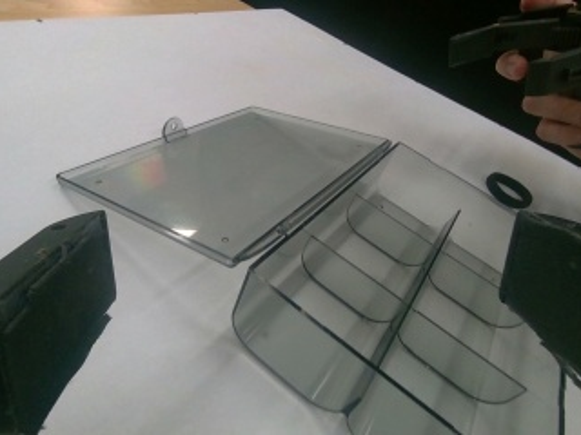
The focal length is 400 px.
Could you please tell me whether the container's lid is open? Yes, it is open.
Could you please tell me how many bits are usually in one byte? Eight bits.
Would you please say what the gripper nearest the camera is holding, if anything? Nothing; its jaws are apart.
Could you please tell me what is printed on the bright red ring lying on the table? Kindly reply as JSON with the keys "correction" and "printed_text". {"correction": "The ring on the table is black, not bright red.", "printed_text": null}
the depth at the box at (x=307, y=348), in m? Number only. 0.152
